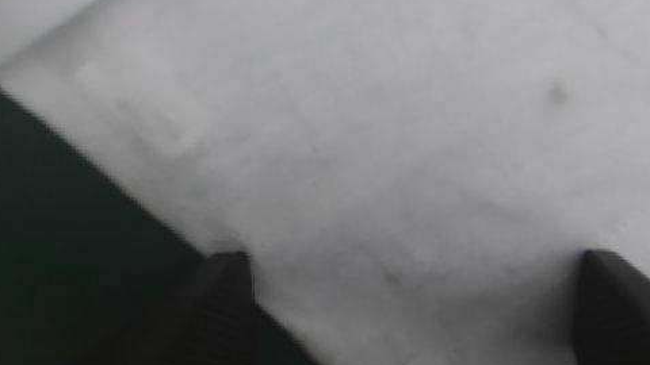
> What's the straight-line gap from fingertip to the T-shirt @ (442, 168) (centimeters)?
2.6 centimeters.
